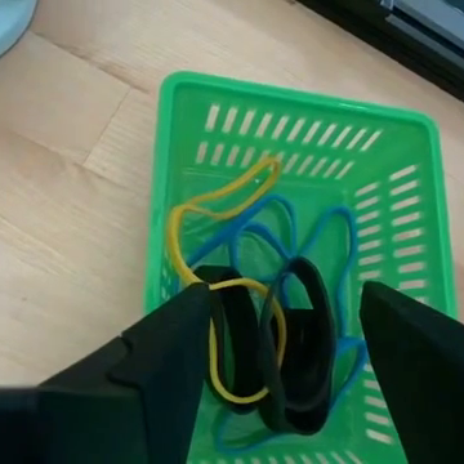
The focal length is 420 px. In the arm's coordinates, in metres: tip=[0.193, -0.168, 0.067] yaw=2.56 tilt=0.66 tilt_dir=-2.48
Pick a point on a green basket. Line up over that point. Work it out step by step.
Green basket: at (355, 148)
Going straight down, the gripper lands at: (242, 314)
Offset right in the picture: about 0.050 m
Offset up in the picture: about 0.073 m
Picture right, in the arm's axes = (cos(yaw), sin(yaw)) = (cos(2.56), sin(2.56)) = (-0.836, 0.549)
Picture up, in the arm's axes = (-sin(yaw), cos(yaw)) = (-0.549, -0.836)
Move = offset right * picture right + offset up * picture up = 0.050 * (-0.836, 0.549) + 0.073 * (-0.549, -0.836) = (-0.082, -0.034) m
New position = tip + move = (0.193, -0.168) + (-0.082, -0.034) = (0.111, -0.202) m
Distance to move = sqrt((-0.082)^2 + (-0.034)^2) = 0.089 m
Lined up to begin with (within 0.02 m)? 0.089 >= 0.02, so no
